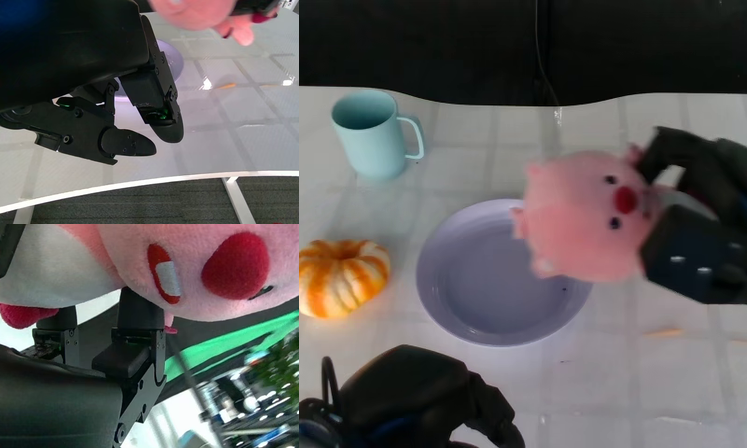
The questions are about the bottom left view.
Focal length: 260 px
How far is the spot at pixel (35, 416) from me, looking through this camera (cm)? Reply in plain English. The spot at pixel (35, 416) is at a depth of 5.9 cm.
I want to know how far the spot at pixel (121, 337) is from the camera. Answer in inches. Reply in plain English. In this image, the depth of the spot at pixel (121, 337) is roughly 5.3 in.
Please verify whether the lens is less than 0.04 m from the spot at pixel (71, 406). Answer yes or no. no
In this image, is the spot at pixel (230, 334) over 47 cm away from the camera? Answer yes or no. yes
